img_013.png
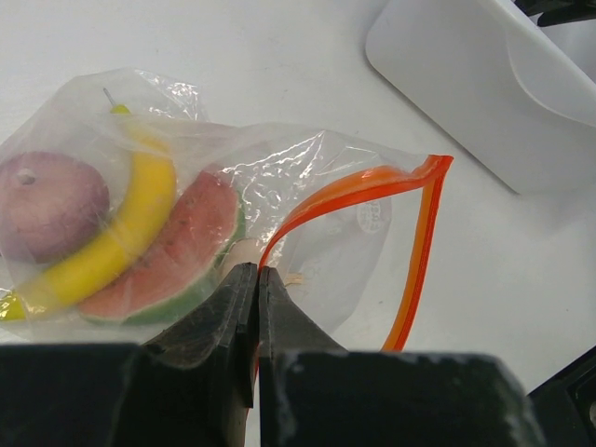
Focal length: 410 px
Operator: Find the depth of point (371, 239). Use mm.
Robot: 372
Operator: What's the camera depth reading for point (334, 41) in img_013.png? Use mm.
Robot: 413
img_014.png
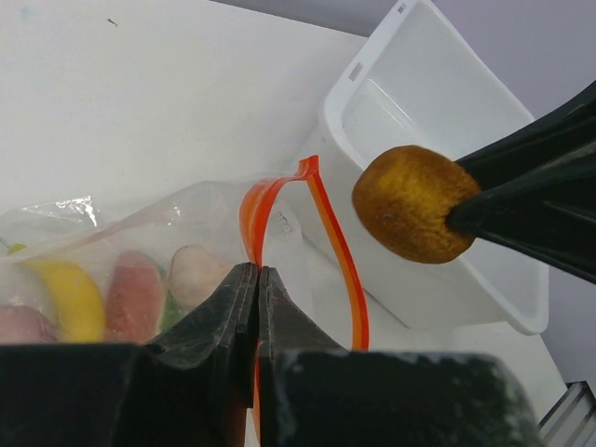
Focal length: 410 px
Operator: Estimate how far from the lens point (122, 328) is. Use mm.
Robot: 254
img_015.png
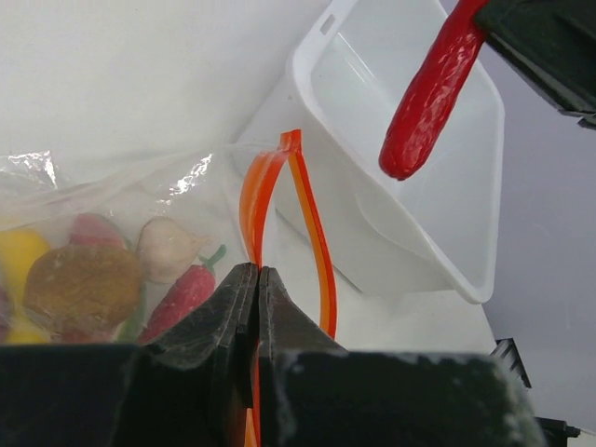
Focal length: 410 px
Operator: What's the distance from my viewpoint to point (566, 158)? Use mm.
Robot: 657
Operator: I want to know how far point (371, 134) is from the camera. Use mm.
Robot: 641
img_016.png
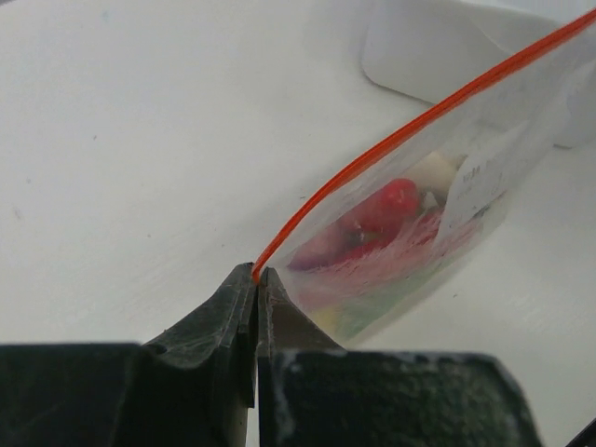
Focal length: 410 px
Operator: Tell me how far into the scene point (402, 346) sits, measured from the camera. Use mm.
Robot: 355
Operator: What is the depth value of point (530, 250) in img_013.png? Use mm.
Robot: 461
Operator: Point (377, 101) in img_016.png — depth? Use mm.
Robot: 453
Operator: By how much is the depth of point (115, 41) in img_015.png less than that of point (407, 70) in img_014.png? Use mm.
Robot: 295
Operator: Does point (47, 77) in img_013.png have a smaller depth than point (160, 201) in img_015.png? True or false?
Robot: true
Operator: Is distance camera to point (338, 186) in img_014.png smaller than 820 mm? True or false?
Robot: true
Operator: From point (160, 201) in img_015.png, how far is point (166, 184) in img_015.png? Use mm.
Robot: 21
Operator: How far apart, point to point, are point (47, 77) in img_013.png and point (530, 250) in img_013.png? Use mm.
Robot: 495
